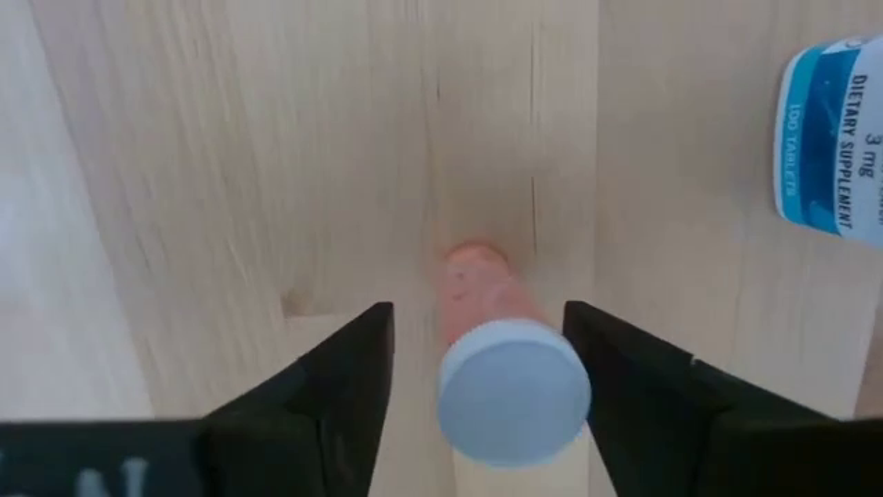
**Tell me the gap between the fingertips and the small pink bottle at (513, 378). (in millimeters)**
34 mm

